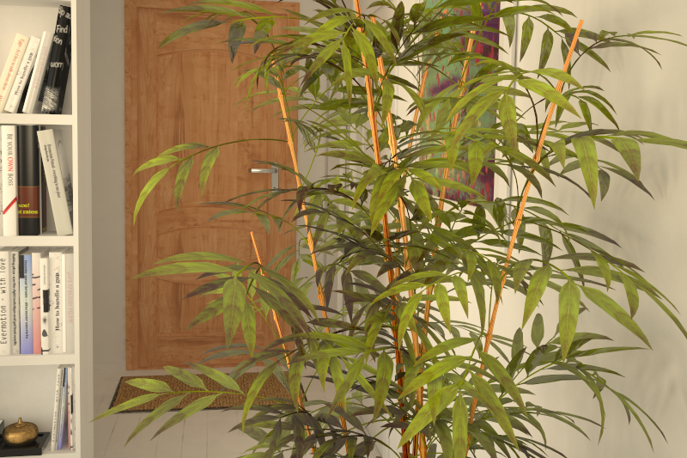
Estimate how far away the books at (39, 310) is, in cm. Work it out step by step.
Endpoints: (40, 249), (39, 353)
Real span ≈ 32.3 cm
Span in the image = √((40 - 39)² + (353 - 249)²) = 104 px
Focal length ≈ 760 px
Depth = focal length · real span / span in the image = 760 · 32.3 / 104 = 236.0 cm
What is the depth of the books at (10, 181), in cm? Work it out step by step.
Endpoints: (8, 125), (10, 236)
Real span ≈ 33.9 cm
Span in the image = √((10 - 8)² + (236 - 125)²) = 111 px
Depth = focal length · real span / span in the image = 760 · 33.9 / 111 = 232.1 cm
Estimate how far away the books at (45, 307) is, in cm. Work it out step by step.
Endpoints: (44, 250), (45, 352)
Real span ≈ 31.7 cm
Span in the image = √((45 - 44)² + (352 - 250)²) = 102 px
Depth = focal length · real span / span in the image = 760 · 31.7 / 102 = 236.2 cm
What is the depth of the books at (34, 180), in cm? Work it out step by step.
Endpoints: (31, 125), (31, 235)
Real span ≈ 33.7 cm
Span in the image = 235 - 125 = 110 px
Depth = focal length · real span / span in the image = 760 · 33.7 / 110 = 232.8 cm
